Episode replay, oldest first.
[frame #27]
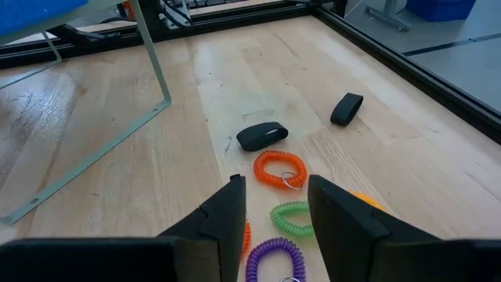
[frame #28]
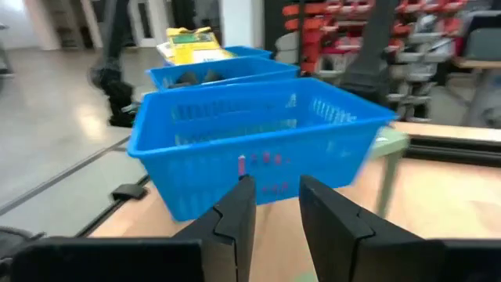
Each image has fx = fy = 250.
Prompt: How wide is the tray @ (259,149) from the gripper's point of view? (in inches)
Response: 5.7 inches

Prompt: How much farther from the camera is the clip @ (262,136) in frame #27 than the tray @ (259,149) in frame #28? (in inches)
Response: 5.8 inches

